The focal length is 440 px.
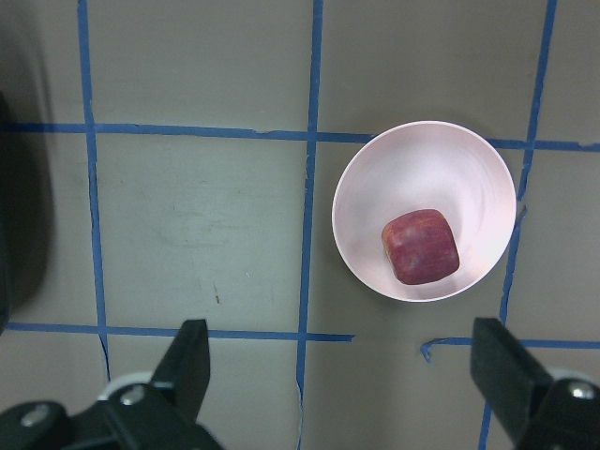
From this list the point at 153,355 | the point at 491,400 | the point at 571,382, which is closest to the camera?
the point at 571,382

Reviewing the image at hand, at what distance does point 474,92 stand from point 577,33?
0.12 meters

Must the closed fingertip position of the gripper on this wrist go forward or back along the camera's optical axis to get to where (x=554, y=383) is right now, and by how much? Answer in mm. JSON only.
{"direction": "back", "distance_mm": 53}

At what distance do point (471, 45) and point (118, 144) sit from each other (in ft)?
1.27

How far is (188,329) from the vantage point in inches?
5.27

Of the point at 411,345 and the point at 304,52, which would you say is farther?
the point at 411,345

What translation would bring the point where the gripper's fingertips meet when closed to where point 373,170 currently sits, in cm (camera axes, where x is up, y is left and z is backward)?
(9.6, -6.0, -31.5)

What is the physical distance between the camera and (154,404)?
96 mm

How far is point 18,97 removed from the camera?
461 mm

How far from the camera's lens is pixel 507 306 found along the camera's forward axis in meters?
0.52

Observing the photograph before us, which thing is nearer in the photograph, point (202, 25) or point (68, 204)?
point (202, 25)

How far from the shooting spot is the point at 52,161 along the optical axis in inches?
18.75

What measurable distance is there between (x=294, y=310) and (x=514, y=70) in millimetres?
358

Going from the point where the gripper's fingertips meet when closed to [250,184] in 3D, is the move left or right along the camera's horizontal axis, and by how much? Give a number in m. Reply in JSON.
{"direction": "left", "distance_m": 0.074}

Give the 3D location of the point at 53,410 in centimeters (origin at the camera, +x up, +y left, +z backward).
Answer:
(-4.0, 5.5, -9.4)

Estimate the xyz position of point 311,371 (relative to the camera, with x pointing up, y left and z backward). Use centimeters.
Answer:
(-18.2, -0.5, -53.8)

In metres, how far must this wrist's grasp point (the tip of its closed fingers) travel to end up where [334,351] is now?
0.39

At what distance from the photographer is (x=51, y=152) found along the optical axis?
47.4 centimetres

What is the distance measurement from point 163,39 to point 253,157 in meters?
0.15

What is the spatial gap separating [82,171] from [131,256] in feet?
0.35

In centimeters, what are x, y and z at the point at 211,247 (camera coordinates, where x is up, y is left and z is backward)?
(-2.8, 11.0, -50.1)

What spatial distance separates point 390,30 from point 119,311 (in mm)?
436

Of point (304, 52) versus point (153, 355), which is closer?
point (304, 52)

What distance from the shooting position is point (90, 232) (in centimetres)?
49.4

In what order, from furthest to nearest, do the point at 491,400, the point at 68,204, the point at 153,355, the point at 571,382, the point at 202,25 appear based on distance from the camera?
the point at 153,355 > the point at 68,204 > the point at 202,25 > the point at 491,400 > the point at 571,382

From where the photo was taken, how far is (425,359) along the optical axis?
536 millimetres

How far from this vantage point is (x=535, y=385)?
107mm
